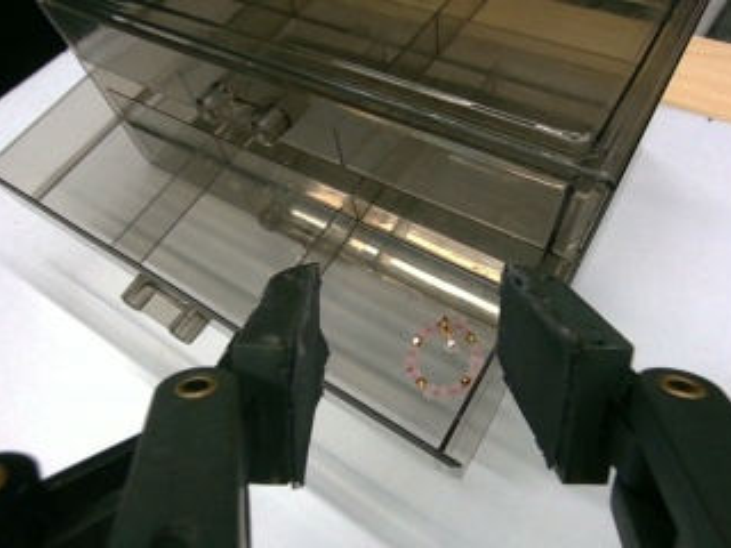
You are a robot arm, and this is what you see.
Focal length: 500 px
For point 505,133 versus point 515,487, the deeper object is point 515,487.
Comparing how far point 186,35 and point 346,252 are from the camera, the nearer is point 186,35.
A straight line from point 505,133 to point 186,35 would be 11.3 cm long.
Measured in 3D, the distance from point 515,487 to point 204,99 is 17.4 cm.
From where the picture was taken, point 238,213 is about 26.2 cm away.
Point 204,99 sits 17.0 cm from the camera.
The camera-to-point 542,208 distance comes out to 12.8 cm.
